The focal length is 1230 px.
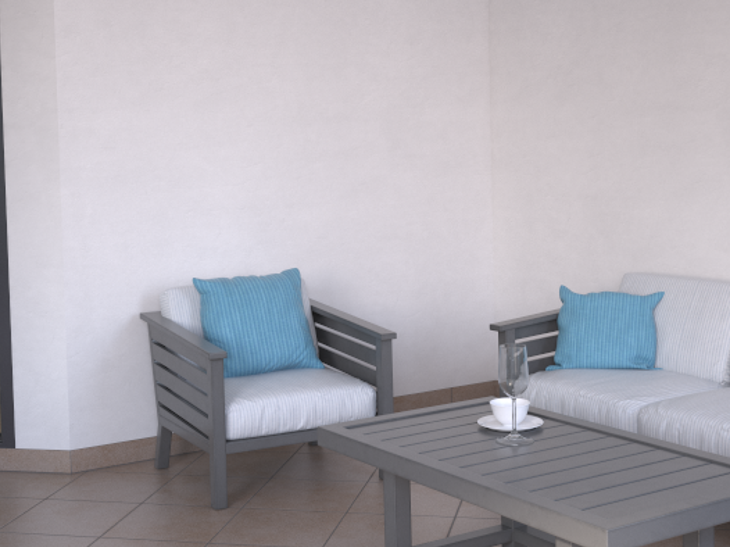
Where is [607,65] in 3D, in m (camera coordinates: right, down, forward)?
(1.10, -0.94, 5.56)

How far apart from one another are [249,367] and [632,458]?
1.95 m

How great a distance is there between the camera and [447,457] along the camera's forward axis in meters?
3.53

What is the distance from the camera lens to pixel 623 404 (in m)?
4.57

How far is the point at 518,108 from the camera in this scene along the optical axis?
6.09 meters

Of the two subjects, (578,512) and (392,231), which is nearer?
(578,512)

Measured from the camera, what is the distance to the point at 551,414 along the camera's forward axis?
401 cm

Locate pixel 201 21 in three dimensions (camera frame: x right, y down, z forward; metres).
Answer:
(-0.72, -1.11, 5.33)

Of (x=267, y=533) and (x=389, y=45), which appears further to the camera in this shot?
(x=389, y=45)

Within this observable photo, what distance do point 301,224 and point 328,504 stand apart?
4.90ft

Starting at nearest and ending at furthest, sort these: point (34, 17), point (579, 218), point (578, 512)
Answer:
point (578, 512) < point (34, 17) < point (579, 218)

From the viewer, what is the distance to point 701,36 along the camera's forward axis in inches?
201

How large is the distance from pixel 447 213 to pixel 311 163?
84 centimetres

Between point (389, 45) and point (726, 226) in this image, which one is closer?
point (726, 226)

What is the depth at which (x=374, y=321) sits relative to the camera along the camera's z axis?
5.97 m

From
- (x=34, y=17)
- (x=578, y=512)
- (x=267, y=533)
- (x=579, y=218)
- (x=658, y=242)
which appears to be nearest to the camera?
(x=578, y=512)

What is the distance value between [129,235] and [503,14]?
2224 mm

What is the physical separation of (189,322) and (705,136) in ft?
7.48

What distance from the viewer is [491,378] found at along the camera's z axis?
21.0 ft

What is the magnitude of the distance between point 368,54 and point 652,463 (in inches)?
116

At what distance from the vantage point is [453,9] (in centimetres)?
609

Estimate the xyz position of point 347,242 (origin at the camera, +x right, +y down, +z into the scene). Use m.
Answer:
(-0.08, -0.15, 5.85)

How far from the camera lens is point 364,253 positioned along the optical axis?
5.91m
